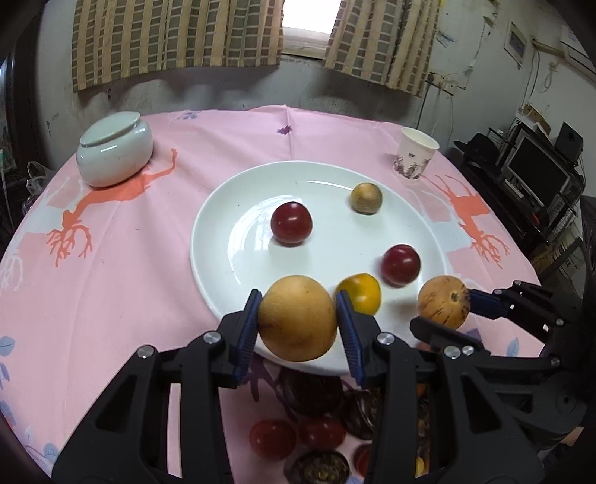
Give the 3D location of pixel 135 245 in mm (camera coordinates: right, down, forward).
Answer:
(-172, 10, 198)

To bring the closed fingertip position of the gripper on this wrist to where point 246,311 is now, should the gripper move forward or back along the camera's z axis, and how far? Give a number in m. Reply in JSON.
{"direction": "back", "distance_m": 0.034}

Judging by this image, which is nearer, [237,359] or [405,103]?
[237,359]

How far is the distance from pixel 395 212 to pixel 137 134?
0.380 m

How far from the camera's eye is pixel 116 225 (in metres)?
0.208

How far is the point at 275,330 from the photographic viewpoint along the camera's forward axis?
0.096m

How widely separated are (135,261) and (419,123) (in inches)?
49.67

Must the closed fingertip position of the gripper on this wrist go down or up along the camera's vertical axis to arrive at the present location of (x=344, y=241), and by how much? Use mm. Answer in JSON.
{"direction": "up", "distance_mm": 29}

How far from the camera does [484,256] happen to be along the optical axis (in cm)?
26.4

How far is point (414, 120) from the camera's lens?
3.133 feet

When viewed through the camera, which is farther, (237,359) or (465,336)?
(465,336)

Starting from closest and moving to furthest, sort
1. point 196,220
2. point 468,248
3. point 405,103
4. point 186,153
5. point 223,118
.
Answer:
point 196,220
point 468,248
point 186,153
point 223,118
point 405,103

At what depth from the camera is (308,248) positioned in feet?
0.758

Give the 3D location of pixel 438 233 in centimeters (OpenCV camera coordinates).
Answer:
(20.2, -0.4, 28.5)

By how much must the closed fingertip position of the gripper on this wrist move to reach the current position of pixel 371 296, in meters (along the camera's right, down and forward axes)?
(0.056, 0.011, 0.032)

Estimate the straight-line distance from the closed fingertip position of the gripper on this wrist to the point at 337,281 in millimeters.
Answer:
88

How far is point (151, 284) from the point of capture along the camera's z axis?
176mm

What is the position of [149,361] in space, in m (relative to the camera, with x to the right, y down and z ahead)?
(-0.051, 0.043, 0.058)

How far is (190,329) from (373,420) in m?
0.151

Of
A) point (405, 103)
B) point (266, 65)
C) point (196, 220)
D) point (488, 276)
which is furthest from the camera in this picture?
point (405, 103)

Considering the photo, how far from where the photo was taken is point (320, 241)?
0.240 m

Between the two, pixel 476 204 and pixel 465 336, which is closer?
pixel 465 336

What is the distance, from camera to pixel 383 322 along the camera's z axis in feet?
0.599

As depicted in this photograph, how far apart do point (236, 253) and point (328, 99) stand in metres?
0.922

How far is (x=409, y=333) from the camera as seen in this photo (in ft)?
0.546

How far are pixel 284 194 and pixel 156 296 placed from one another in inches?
7.21

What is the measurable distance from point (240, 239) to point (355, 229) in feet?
0.427
